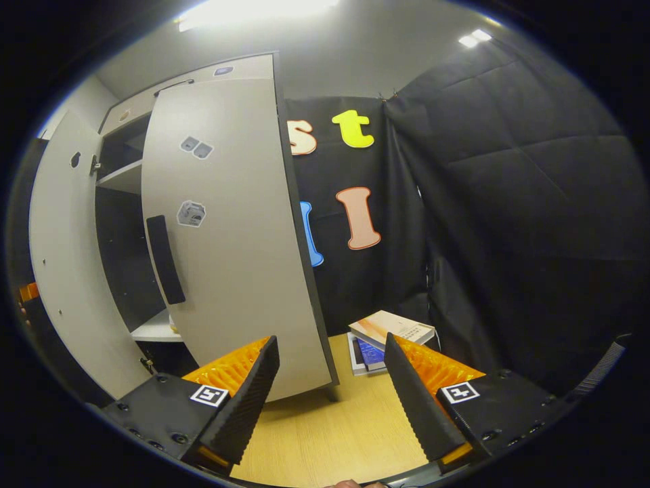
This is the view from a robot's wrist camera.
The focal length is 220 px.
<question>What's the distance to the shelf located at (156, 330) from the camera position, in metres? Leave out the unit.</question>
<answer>0.367</answer>
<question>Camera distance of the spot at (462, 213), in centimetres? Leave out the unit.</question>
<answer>71.5</answer>
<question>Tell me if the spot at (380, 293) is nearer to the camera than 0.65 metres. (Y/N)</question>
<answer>N</answer>
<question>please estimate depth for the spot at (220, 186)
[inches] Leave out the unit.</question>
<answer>12.0</answer>
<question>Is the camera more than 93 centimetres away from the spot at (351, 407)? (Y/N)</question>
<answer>N</answer>
